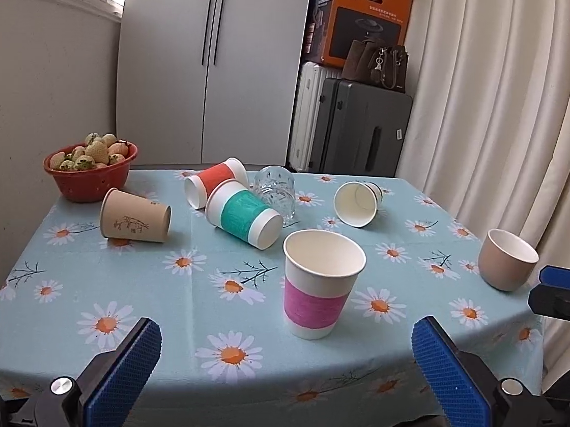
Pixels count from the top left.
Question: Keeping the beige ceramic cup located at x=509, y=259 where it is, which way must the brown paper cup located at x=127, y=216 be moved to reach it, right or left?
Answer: right

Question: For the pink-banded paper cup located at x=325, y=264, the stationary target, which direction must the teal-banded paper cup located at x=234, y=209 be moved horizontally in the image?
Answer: right

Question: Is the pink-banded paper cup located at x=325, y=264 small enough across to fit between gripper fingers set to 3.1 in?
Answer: Yes.

